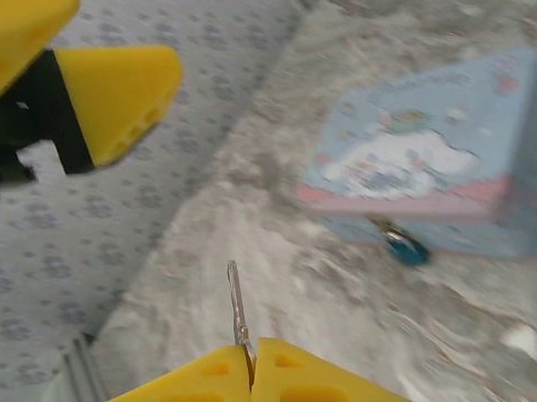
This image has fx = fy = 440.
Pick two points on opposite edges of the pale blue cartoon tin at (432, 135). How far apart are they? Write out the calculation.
True size ≈ 13.4 cm
Endpoints: (421, 241), (440, 69)
Size in pixels = √((440 − 421)² + (241 − 69)²) = 173 px
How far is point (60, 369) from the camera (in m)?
0.713
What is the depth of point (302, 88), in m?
0.632
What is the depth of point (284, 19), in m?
0.813
